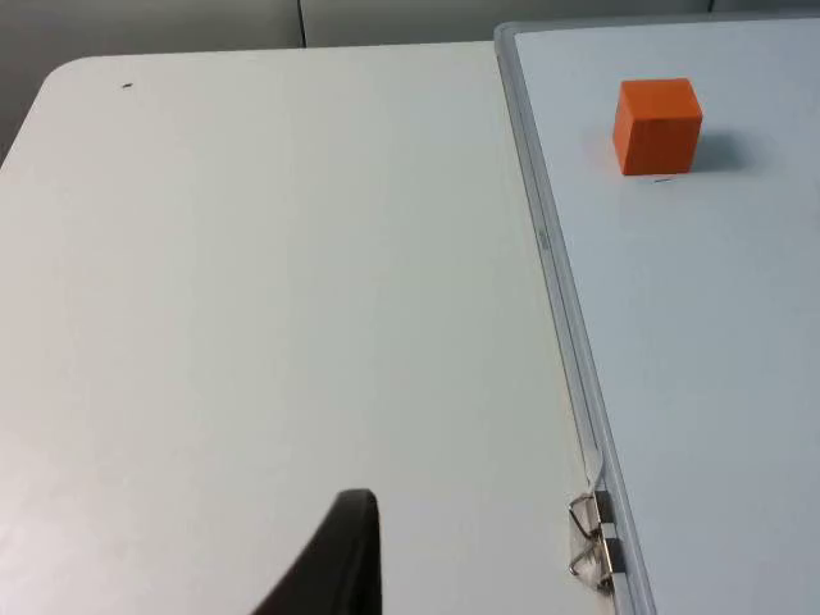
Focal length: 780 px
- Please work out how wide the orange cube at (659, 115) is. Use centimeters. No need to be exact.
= 6
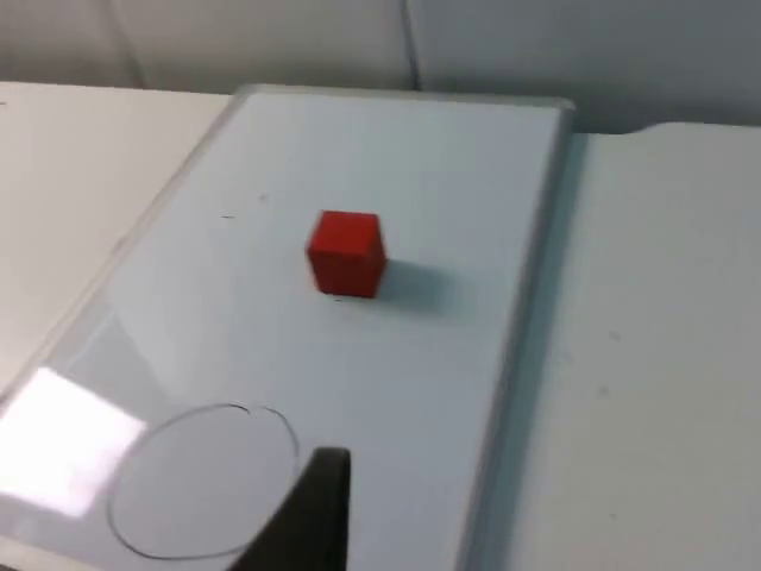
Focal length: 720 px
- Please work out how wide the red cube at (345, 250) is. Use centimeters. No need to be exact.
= 7
